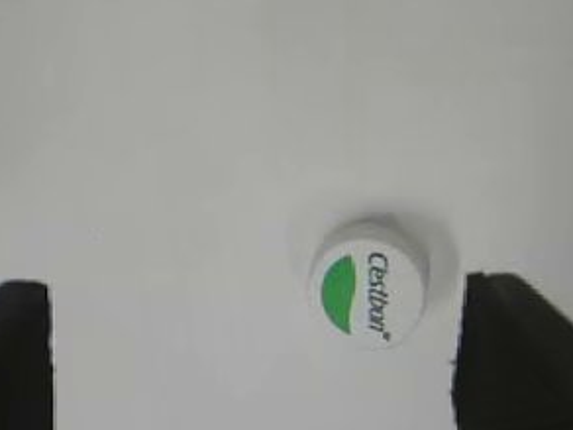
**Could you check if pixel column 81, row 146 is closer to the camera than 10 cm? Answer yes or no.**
No.

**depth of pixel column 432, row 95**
~23.4 cm.

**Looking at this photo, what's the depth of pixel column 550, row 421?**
~9.1 cm.

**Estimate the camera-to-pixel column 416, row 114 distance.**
~23.5 cm.

